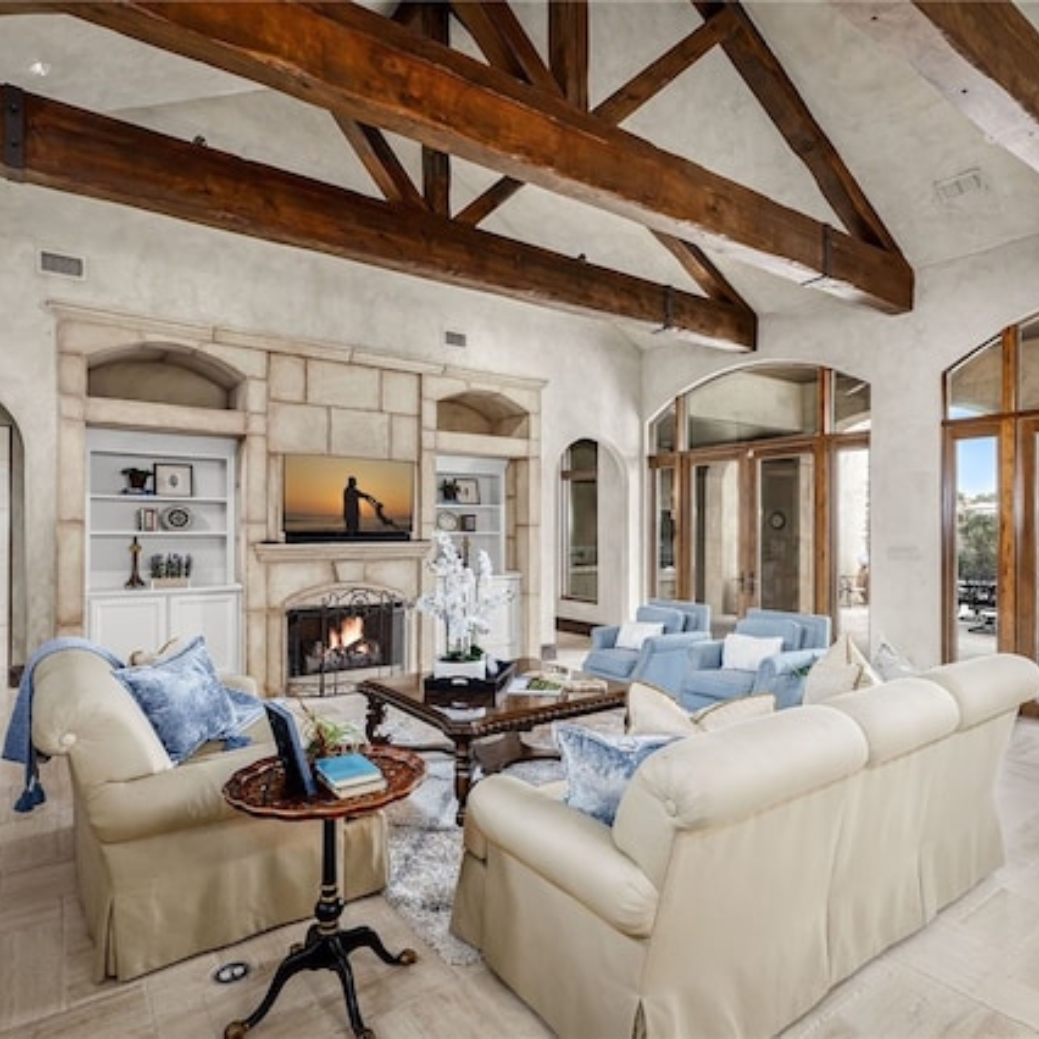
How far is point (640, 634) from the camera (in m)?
6.000
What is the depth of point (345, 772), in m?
2.229
